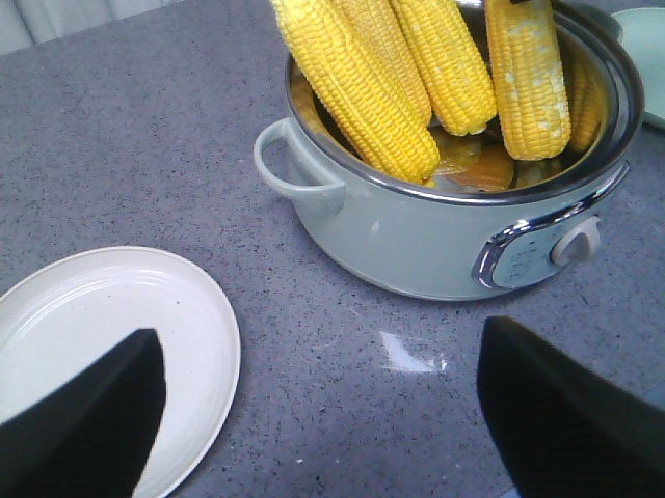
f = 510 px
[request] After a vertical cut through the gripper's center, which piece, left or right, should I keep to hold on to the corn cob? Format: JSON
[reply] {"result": "right"}
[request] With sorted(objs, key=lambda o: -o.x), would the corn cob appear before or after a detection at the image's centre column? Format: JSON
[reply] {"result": "before"}
